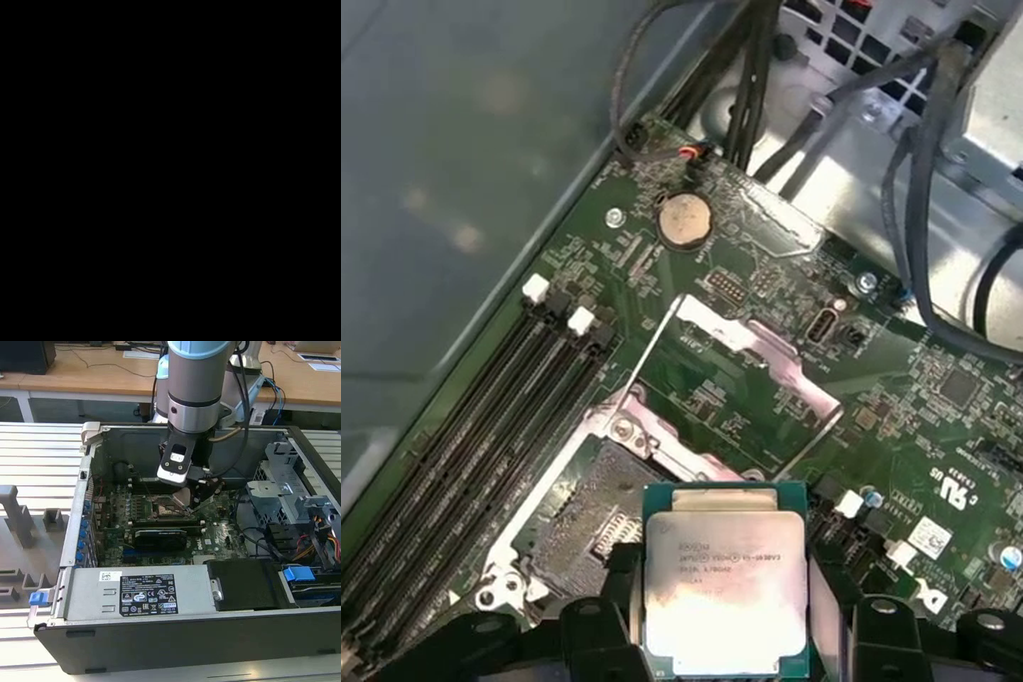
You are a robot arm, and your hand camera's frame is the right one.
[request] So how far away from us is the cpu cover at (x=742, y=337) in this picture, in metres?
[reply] Roughly 0.216 metres.
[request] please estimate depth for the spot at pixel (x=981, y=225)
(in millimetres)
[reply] About 230 millimetres.
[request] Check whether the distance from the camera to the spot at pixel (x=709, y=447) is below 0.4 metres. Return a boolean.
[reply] true
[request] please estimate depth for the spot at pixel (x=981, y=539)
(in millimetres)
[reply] The camera is 207 millimetres from the spot at pixel (x=981, y=539).
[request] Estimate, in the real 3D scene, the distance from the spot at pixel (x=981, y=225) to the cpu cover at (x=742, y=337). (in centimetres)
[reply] Around 11.2 centimetres, point to point.
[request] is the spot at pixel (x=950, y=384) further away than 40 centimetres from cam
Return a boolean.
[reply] false
